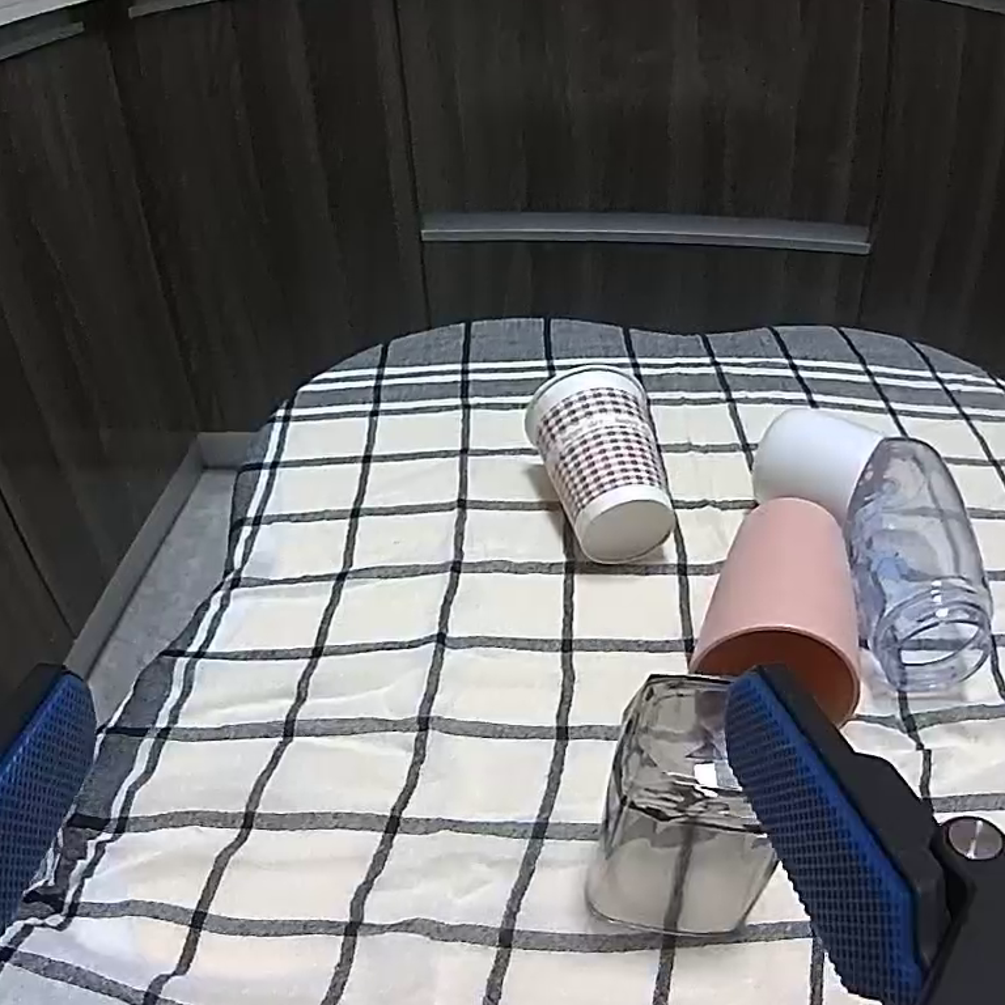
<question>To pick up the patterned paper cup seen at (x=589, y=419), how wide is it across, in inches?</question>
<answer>~2.4 inches.</answer>
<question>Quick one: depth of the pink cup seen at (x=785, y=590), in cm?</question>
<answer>~29.8 centimeters.</answer>
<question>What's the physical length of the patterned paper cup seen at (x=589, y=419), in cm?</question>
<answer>~11.0 centimeters.</answer>
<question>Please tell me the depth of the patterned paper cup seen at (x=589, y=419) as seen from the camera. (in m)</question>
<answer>~0.425 meters.</answer>
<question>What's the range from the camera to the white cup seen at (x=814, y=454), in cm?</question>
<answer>~38.5 centimeters.</answer>
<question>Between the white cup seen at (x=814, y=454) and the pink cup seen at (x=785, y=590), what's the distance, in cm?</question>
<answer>~11.9 centimeters.</answer>
